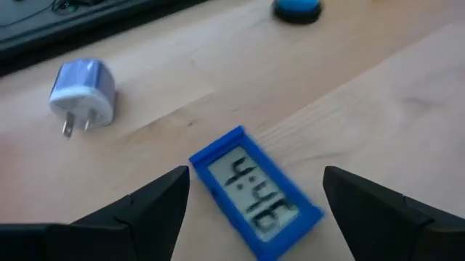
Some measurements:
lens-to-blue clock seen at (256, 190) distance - 11 cm
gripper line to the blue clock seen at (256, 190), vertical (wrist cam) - down 1 cm
